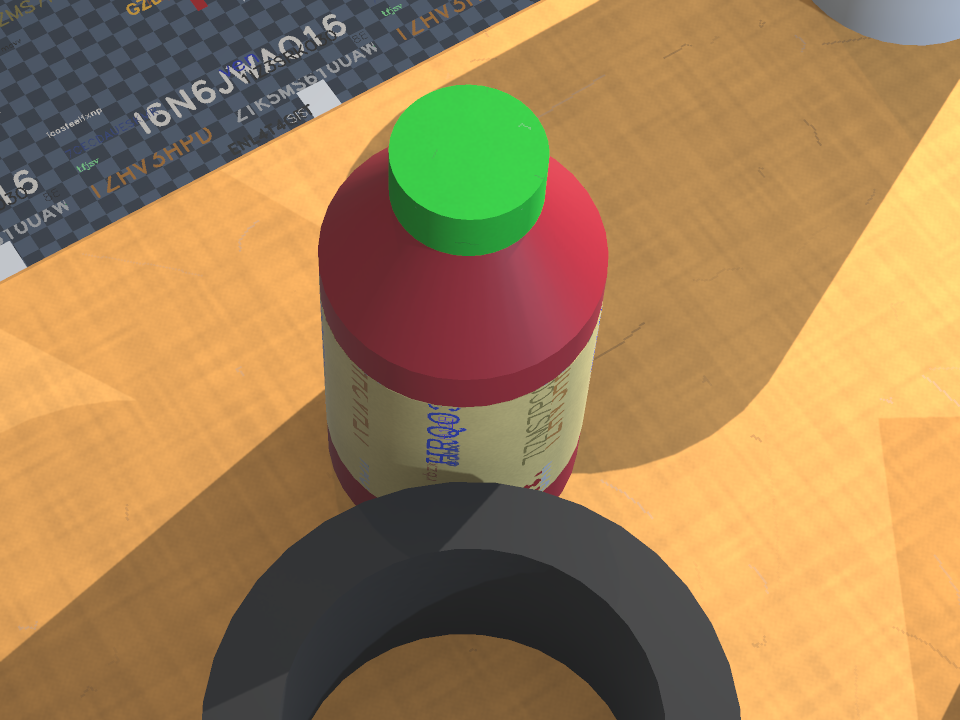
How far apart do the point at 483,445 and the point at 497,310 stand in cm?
4.2

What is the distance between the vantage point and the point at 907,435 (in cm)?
53.0

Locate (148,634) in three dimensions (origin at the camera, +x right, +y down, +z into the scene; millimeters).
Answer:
(-73, 61, 500)

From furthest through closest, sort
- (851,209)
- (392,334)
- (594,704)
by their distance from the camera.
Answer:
1. (851,209)
2. (594,704)
3. (392,334)

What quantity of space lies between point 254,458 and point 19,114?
1.055 metres

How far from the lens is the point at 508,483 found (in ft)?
1.599

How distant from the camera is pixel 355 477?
503 mm

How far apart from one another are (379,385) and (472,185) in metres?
0.054

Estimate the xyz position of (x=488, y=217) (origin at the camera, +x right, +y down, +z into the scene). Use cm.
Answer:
(0.2, -2.6, 41.5)

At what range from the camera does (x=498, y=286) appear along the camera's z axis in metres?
0.432

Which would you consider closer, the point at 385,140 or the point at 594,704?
the point at 594,704

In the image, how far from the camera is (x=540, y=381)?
450 millimetres

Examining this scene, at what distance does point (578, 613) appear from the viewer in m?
0.472

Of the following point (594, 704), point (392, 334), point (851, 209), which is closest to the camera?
point (392, 334)

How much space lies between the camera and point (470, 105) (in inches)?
16.78

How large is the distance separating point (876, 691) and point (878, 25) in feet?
0.580

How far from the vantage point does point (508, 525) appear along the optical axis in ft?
1.520

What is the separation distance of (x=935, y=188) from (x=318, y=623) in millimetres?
205

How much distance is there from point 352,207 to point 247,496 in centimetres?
9.8

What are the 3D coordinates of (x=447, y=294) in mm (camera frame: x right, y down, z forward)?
(-6, -12, 431)

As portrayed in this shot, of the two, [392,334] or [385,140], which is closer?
[392,334]

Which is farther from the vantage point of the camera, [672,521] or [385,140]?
[385,140]

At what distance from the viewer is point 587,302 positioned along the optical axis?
44.6 centimetres
